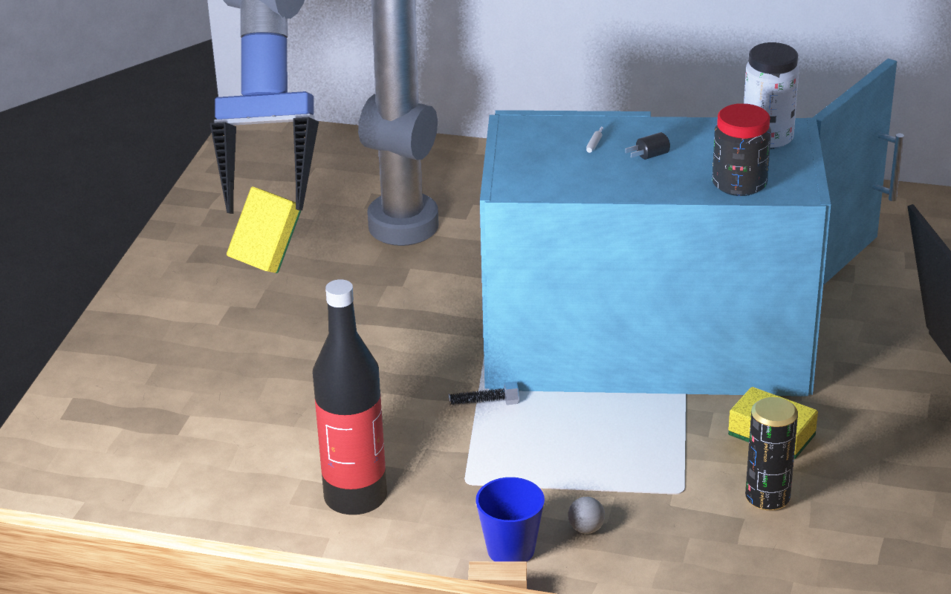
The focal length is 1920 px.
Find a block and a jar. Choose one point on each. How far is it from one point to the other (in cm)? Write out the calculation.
Block: at (499, 572), depth ≈ 212.3 cm
Jar: at (774, 87), depth ≈ 233.0 cm
Offset in the image plane ≈ 65.2 cm
Depth offset = 233.0 - 212.3 = 20.7 cm
Total distance = sqrt(offset in the image plane^2 + depth offset^2) = sqrt(65.2^2 + 20.7^2) = 68.4 cm
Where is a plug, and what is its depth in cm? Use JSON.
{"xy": [594, 140], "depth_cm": 239.4}
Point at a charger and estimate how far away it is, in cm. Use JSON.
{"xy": [650, 146], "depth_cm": 235.8}
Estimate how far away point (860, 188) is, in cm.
262.1
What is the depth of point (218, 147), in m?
2.436
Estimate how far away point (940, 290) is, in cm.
241.2
